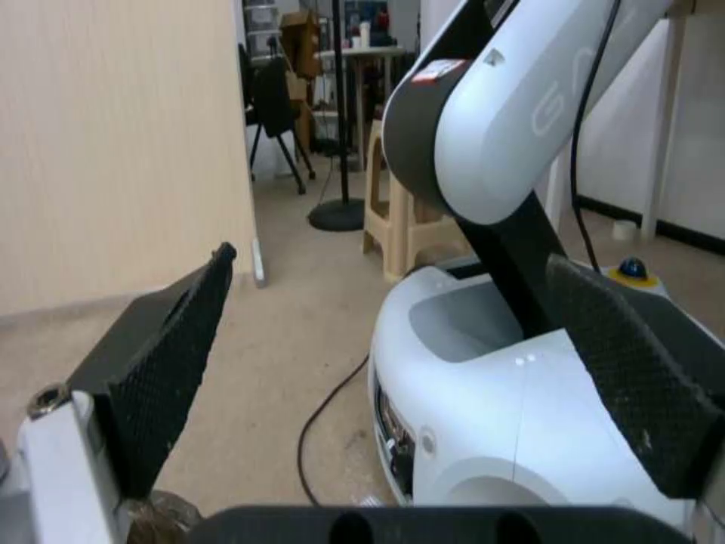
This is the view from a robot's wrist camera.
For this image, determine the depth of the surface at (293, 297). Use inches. Approximately 48.6 in.
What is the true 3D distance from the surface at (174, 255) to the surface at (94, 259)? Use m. The distance is about 0.250 m.
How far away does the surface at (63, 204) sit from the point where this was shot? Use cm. Around 116.8 cm.
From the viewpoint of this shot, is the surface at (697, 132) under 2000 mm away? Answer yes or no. Yes
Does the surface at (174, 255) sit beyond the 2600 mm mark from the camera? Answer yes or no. No
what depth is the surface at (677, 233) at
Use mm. Depth: 1435 mm.
